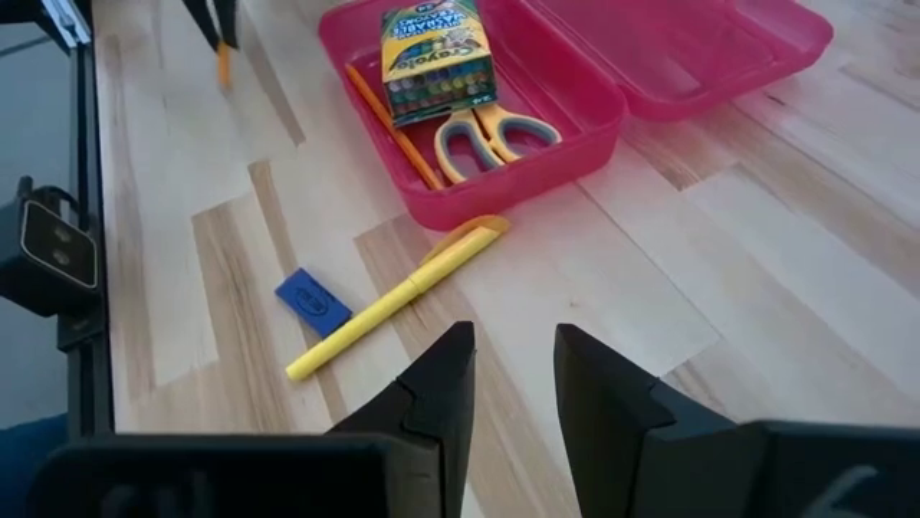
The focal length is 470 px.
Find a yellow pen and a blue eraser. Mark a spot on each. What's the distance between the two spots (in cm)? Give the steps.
Yellow pen: at (396, 294), depth ≈ 24.0 cm
Blue eraser: at (312, 300), depth ≈ 24.6 cm
Offset in the image plane ≈ 4.5 cm
Depth offset = 24.6 - 24.0 = 0.6 cm
Total distance = √(offset in the image plane² + depth offset²) = √(4.5² + 0.6²) = 4.5 cm
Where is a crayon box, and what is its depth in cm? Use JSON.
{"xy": [436, 58], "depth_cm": 29.5}
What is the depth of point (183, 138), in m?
0.35
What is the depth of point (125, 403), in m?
0.23
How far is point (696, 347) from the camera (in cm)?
21.4
